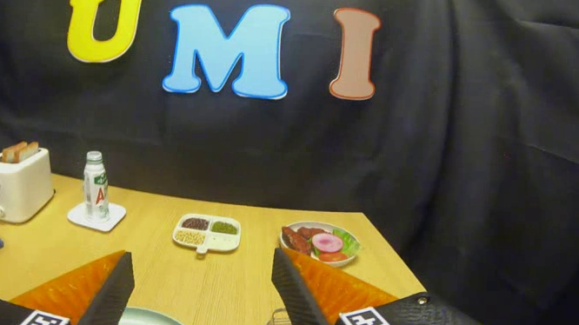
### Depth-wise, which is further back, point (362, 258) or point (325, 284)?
Point (362, 258).

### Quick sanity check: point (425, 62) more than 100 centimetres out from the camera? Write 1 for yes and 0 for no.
0

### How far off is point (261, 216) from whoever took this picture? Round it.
80 centimetres.

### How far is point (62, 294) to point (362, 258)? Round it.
67 centimetres.

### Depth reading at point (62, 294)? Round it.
7 centimetres.

